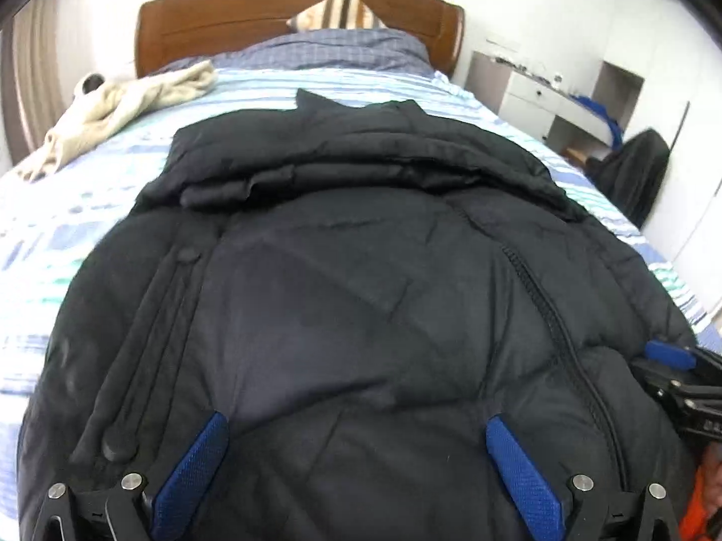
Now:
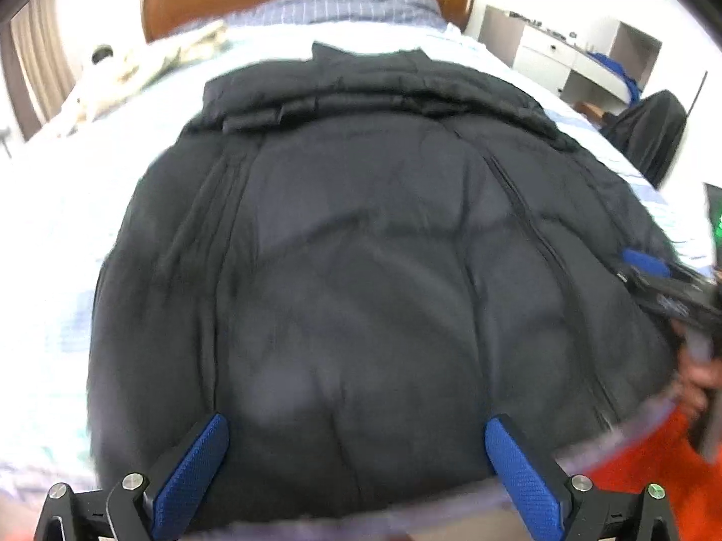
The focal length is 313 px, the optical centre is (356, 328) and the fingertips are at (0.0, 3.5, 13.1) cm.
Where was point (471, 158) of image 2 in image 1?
[494, 259]
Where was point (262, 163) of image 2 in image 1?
[221, 263]
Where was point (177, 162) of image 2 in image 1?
[120, 253]
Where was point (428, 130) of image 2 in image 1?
[435, 215]
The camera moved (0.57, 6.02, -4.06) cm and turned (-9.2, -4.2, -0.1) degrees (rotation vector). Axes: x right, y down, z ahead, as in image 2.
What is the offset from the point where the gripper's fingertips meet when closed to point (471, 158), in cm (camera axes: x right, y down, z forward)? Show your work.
Match in image 1: (494, 259)
Lens distortion: too large to triangulate
Depth ≈ 17.6 cm
Right of the camera ≈ 7.7 cm
Down from the camera ≈ -11.3 cm
From the fingertips = (right, down, depth) - fingertips = (7.7, -11.3, 17.6) - (0.0, 3.5, 13.1) = (7.7, -14.8, 4.5) cm
Would the fingertips close on that exact spot? no
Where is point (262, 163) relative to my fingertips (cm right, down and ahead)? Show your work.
Match in image 1: (221, 263)
Lens distortion: too large to triangulate
Depth ≈ 17.7 cm
Right of the camera ≈ -6.1 cm
Down from the camera ≈ -10.8 cm
From the fingertips = (right, down, depth) - fingertips = (-6.1, -10.8, 17.7) - (0.0, 3.5, 13.1) = (-6.1, -14.3, 4.6) cm
Would the fingertips close on that exact spot? no
